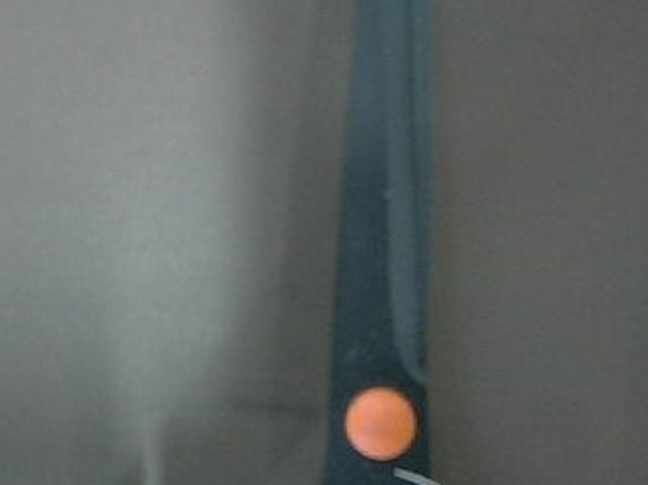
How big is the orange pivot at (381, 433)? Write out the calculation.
Real size ≈ 1.1 cm
Edge pixels: (381, 387), (381, 461)
Size in the image = 461 - 387 = 74 px
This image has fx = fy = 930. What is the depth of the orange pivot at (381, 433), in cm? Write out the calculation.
Depth = focal length × real size / size in the image = 930 × 1.1 / 74 = 13.8 cm
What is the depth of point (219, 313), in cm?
14.2
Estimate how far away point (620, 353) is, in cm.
14.1
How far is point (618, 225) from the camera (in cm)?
13.9
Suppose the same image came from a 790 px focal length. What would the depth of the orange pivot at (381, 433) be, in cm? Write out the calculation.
Depth = focal length × real size / size in the image = 790 × 1.1 / 74 = 11.7 cm
